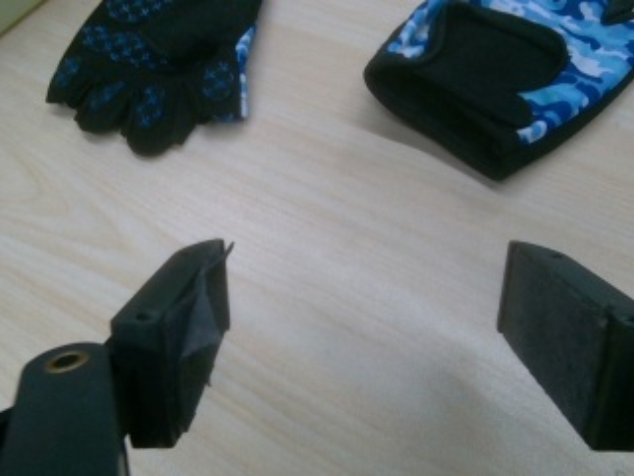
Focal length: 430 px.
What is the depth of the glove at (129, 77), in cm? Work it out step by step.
Physical span ≈ 8.4 cm
Opposite edges: (54, 77), (244, 77)
Apparent span = 244 - 54 = 190 px
Distance = focal length · physical span / apparent span = 430 · 8.4 / 190 = 19.0 cm
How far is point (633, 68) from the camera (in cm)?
16.4
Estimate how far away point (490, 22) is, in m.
0.177
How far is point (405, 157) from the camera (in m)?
0.164
